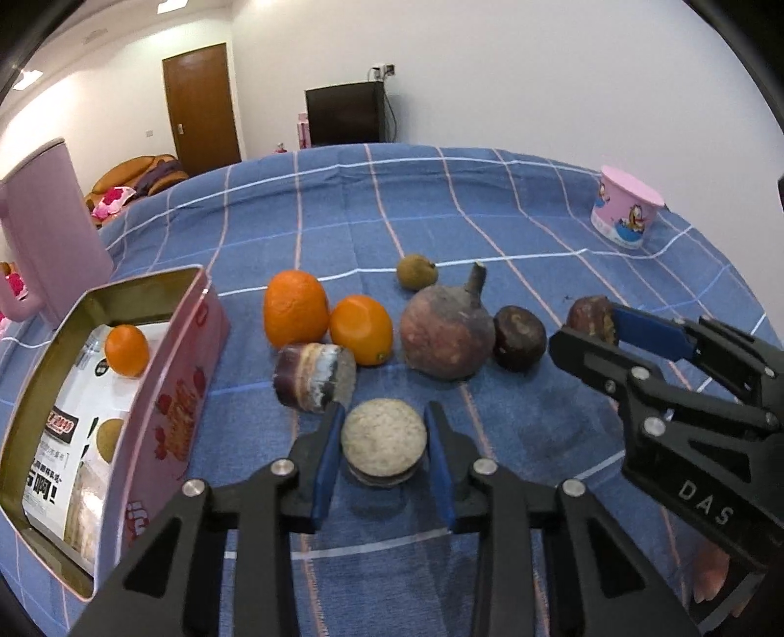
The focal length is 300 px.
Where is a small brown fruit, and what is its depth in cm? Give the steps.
Position in the image: (416, 270)
Endpoints: (397, 279), (434, 264)
Size in the image = √((434 - 397)² + (279 - 264)²) = 40 px
Actual size ≈ 2.8 cm
Depth = focal length · actual size / size in the image = 300 · 2.8 / 40 = 21.0 cm
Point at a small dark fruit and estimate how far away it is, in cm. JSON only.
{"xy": [519, 338], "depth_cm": 14.9}
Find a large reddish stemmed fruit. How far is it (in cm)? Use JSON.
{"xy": [447, 336], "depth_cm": 13.3}
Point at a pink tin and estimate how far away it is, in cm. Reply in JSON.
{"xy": [171, 392], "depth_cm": 11.8}
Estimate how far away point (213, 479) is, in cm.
11.6
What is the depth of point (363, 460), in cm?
10.1
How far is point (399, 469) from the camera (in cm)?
9.8
